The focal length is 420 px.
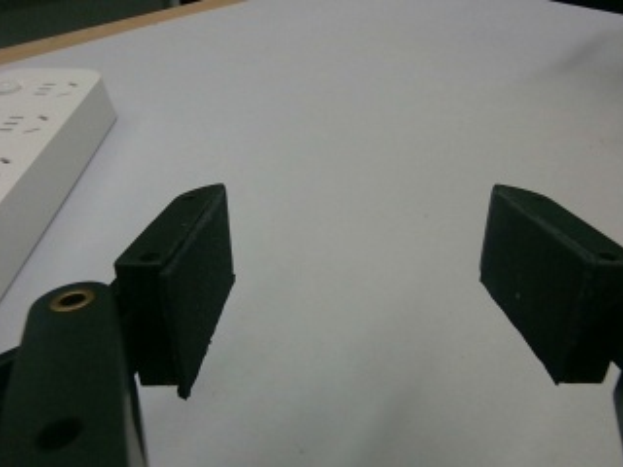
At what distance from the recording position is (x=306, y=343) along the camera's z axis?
0.17 m

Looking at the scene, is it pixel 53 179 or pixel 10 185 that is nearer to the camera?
pixel 10 185

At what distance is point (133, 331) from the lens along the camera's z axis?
0.255 ft

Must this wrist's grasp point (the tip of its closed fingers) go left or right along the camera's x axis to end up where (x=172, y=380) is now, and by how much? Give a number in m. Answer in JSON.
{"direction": "left", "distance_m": 0.035}

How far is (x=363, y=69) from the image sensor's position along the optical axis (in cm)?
37.3

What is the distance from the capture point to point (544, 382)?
0.16m

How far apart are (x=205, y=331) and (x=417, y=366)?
0.10 m

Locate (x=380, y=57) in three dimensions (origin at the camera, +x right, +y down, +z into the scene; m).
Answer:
(0.065, -0.165, 0.392)

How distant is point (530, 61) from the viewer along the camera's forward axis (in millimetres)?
387

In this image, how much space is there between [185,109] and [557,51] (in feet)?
1.18

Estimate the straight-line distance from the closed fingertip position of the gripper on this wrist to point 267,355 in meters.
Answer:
0.09

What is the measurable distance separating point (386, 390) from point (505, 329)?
2.34 inches

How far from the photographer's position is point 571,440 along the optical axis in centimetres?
14.1

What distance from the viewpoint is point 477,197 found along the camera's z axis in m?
0.24

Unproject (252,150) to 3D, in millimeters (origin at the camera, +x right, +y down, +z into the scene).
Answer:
(-38, -54, 278)

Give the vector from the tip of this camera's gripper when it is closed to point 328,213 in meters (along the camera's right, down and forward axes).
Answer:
(0.000, -0.007, 0.124)

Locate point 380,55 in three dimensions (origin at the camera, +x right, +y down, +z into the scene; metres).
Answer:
(0.065, -0.168, 0.395)

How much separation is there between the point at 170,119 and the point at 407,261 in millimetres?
204

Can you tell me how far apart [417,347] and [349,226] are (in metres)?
0.08

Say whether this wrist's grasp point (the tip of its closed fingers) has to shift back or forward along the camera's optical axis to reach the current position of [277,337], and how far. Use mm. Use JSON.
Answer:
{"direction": "forward", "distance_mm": 67}

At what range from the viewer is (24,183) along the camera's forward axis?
208 mm

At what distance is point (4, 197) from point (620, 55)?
19.99 inches

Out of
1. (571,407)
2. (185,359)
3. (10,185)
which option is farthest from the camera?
(10,185)

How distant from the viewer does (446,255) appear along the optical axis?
0.680ft

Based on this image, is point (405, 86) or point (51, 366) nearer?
point (51, 366)

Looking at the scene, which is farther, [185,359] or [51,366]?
[185,359]

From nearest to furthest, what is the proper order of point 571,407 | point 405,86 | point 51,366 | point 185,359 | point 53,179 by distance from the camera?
point 51,366 → point 185,359 → point 571,407 → point 53,179 → point 405,86
